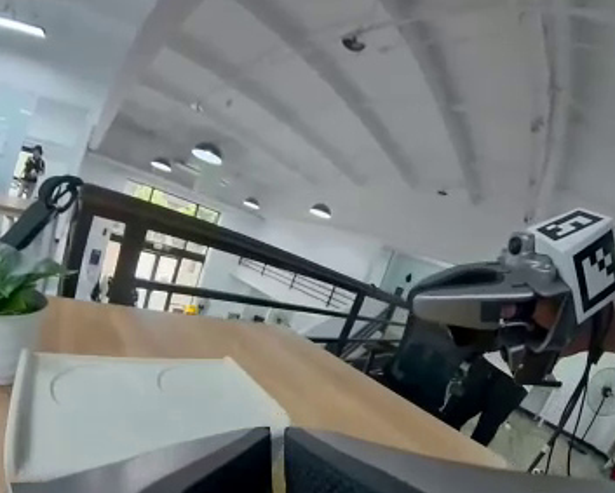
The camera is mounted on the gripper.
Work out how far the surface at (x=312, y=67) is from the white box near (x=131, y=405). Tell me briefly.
The distance of the surface at (x=312, y=67) from the white box near (x=131, y=405) is about 14.6 feet.
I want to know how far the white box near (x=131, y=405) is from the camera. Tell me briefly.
In this image, the depth of the white box near (x=131, y=405) is roughly 0.6 feet.
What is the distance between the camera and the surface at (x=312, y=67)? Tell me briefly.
Along the camera's viewing axis, the surface at (x=312, y=67) is 12.0 feet out.
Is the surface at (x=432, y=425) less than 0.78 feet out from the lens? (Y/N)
N
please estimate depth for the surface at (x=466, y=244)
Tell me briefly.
Along the camera's viewing axis, the surface at (x=466, y=244) is 18.8 feet out.
